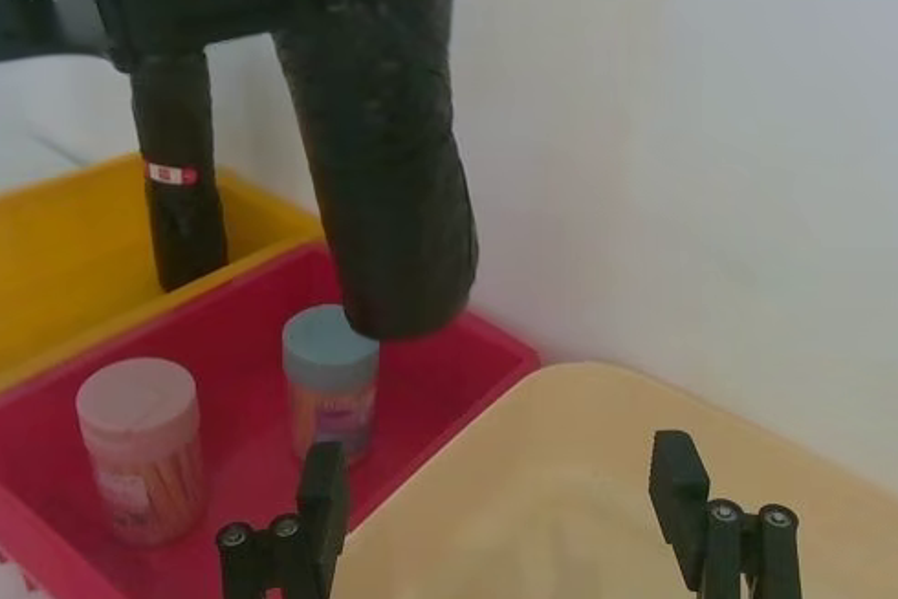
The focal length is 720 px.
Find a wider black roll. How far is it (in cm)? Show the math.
Pixel: (367, 72)
Opposite edges: (299, 118), (451, 108)
Apparent span = √((451 - 299)² + (118 - 108)²) = 152 px
Physical span ≈ 4.2 cm
Distance from the camera = focal length × physical span / apparent span = 720 × 4.2 / 152 = 19.9 cm
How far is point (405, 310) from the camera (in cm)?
23.6
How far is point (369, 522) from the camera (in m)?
0.284
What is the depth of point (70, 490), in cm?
36.0
